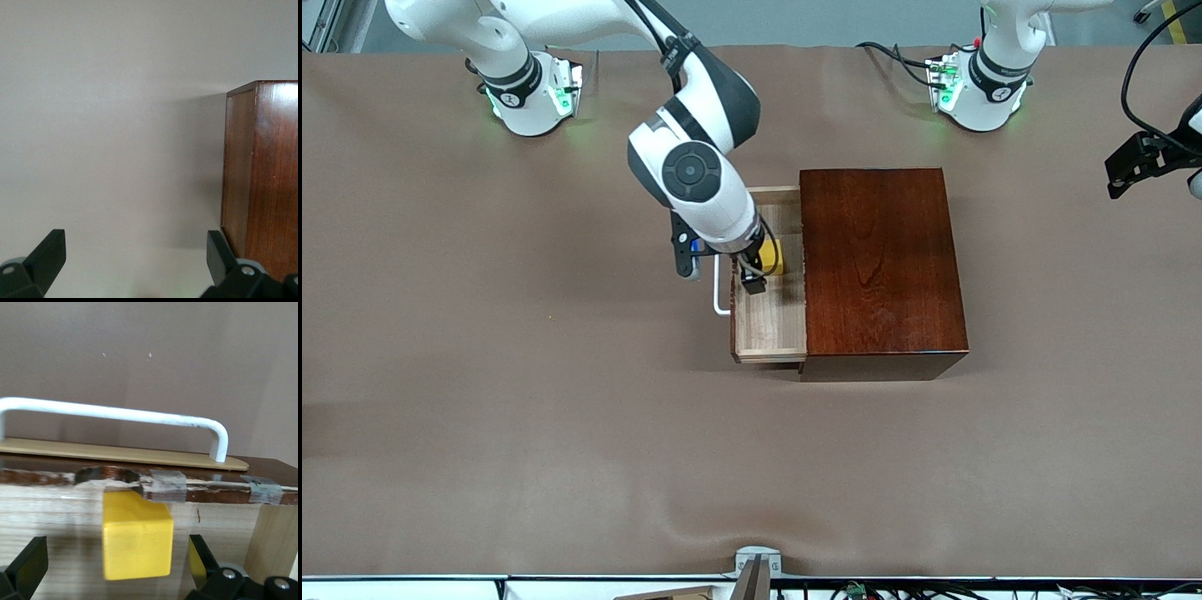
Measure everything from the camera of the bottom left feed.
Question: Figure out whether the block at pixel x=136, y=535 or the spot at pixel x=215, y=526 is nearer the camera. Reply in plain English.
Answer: That would be the block at pixel x=136, y=535.

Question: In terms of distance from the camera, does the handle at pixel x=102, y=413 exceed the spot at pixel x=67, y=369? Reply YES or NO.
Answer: NO

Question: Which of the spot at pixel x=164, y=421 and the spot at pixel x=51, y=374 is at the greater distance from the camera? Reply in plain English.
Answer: The spot at pixel x=51, y=374 is deeper.

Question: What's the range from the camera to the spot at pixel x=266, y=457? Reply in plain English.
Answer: Somewhere near 35.8cm.

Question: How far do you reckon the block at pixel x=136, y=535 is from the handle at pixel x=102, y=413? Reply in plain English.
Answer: The distance is about 8.6cm.

